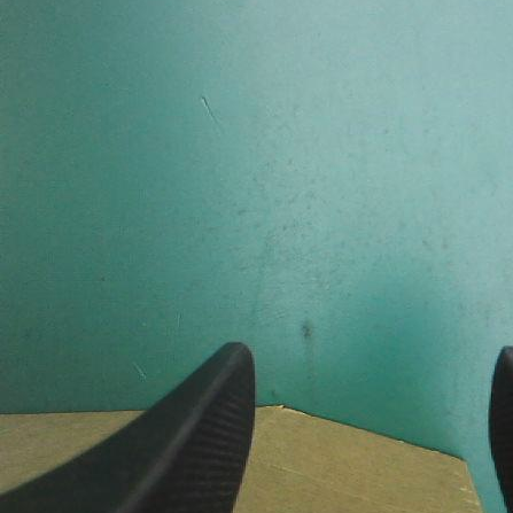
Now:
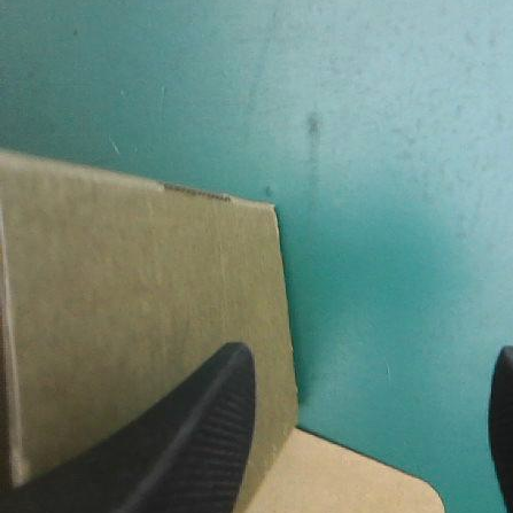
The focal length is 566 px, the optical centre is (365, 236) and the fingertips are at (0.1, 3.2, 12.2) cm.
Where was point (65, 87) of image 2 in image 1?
[97, 326]
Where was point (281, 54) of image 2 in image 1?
[275, 275]
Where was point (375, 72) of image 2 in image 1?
[353, 281]
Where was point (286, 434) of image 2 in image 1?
out of view
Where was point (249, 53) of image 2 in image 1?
[248, 278]
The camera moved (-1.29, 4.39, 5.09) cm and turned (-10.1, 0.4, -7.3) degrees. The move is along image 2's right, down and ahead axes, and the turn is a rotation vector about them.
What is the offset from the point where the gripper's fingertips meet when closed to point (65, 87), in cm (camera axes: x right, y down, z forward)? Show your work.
Same point in image 1: (97, 326)
Lens distortion: small
Without the rotation = (97, 326) rotated by (10.1, -0.4, 7.3) degrees = (91, 191)
Disparity in y = 191 − 87 = 104 px
Pixels from centre = 191 − 236 = -45 px
Depth = (focal length × move down − pixels from centre × move ahead) / disparity = (566 × 4.39 − (-45) × 5.09) / 104 = (2484.74 − (-229.05)) / 104 = 2713.79 / 104 = 26.1 cm
Right of the camera ≈ -13.7 cm
Down from the camera ≈ -6.8 cm
From the fingertips = (right, down, depth) − fingertips = (-13.7, -6.8, 26.1) − (0.1, 3.2, 12.2) = (-13.8, -10.0, 13.9) cm
Would the fingertips close on that exact spot? no
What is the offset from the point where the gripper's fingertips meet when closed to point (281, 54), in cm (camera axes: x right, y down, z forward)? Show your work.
Same point in image 1: (275, 275)
Lens distortion: small
Without the rotation = (275, 275) rotated by (10.1, -0.4, 7.3) degrees = (273, 163)
Disparity in y = 163 − 54 = 109 px
Pixels from centre = 163 − 236 = -73 px
Depth = (focal length × move down − pixels from centre × move ahead) / disparity = (566 × 4.39 − (-73) × 5.09) / 109 = (2484.74 − (-371.57)) / 109 = 2856.31 / 109 = 26.2 cm
Right of the camera = (x − centre x) × depth / focal length = (281 − 365) × 26.2 / 566 = -3.9 cm
Down from the camera = (y − centre y) × depth / focal length = (54 − 236) × 26.2 / 566 = -8.4 cm
From the fingertips = (right, down, depth) − fingertips = (-3.9, -8.4, 26.2) − (0.1, 3.2, 12.2) = (-4.0, -11.6, 14.0) cm
Would the fingertips close on that exact spot? no
